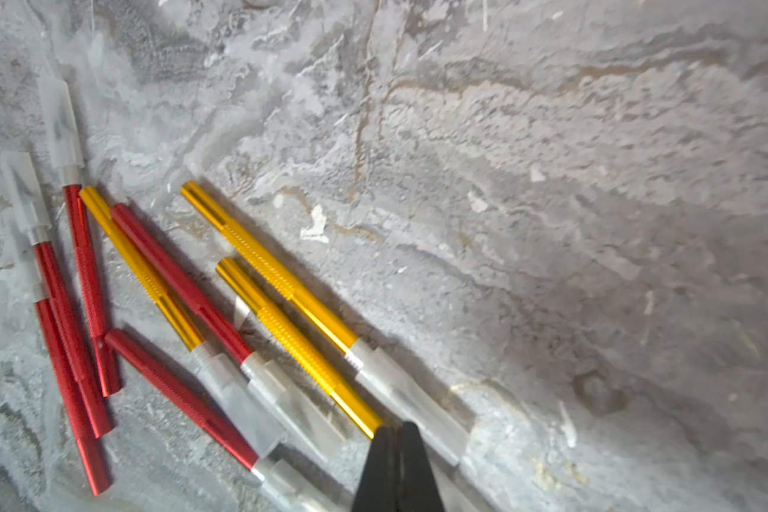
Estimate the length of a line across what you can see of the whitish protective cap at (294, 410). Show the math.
Physical size: about 4.9 cm
Opposite edges: (246, 358), (336, 455)
Size in the image = sqrt((336 - 246)^2 + (455 - 358)^2) = 132 px
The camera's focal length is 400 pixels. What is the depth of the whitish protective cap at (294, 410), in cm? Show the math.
Distance = focal length * physical size / size in the image = 400 * 4.9 / 132 = 14.8 cm
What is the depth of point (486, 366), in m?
0.130
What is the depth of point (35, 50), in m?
0.209
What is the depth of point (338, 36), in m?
0.145
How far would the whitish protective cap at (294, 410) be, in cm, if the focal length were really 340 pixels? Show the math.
Distance = focal length * physical size / size in the image = 340 * 4.9 / 132 = 12.6 cm
